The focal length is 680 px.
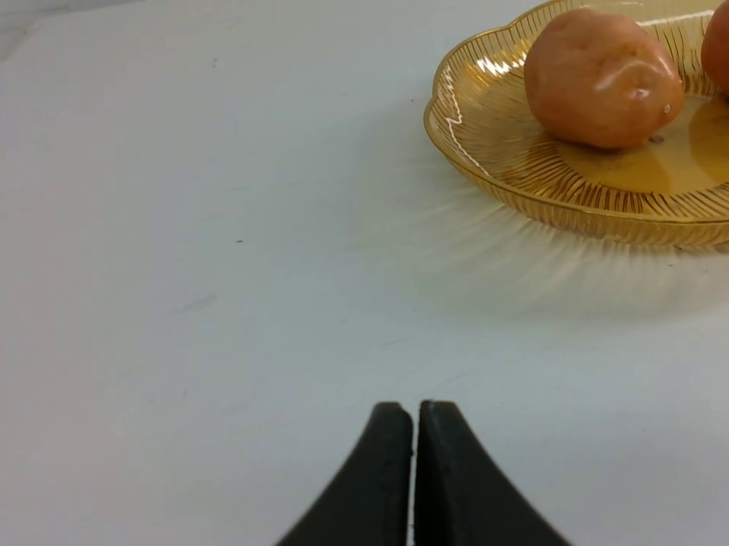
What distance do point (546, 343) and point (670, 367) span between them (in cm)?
4.8

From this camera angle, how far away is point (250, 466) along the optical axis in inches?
10.30

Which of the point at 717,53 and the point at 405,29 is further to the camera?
the point at 405,29

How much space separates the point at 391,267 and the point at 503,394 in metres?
0.10

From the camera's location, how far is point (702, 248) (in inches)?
12.23

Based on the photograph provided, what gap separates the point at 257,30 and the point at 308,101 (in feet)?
0.52

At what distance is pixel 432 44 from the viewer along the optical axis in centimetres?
53.0

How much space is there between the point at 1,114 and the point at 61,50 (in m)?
0.12

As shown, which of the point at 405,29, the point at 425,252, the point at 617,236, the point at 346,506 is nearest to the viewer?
the point at 346,506

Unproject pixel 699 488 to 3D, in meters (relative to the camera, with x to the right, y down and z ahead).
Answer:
(0.112, 0.072, 0.224)

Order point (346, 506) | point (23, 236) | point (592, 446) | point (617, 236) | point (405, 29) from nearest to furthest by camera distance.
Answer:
point (346, 506)
point (592, 446)
point (617, 236)
point (23, 236)
point (405, 29)

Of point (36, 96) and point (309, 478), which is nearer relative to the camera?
point (309, 478)

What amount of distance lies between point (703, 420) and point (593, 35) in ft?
0.66

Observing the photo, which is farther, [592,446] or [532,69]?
[532,69]

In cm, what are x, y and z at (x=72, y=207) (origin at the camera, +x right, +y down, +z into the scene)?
(-17.7, -4.0, 42.8)

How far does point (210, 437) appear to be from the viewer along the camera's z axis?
27.6cm

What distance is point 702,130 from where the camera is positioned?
0.37 meters

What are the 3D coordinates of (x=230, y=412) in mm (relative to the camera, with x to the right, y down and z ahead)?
(-55, 57, 284)

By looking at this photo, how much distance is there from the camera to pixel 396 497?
0.275ft

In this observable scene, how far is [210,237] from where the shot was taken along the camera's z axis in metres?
0.38

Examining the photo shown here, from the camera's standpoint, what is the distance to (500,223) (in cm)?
34.9

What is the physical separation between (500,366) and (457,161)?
11.0cm

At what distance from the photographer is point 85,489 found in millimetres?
267
